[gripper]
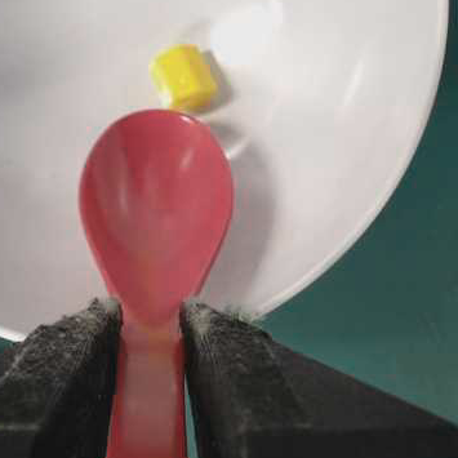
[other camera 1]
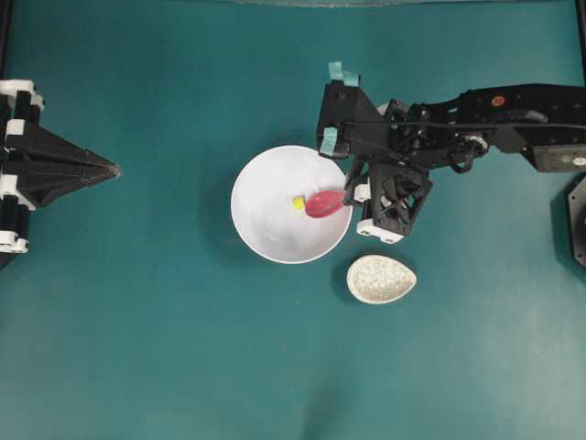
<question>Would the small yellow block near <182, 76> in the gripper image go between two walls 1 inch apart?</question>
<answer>Yes.</answer>
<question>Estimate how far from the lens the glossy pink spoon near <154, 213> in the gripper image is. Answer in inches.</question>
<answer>7.6</answer>
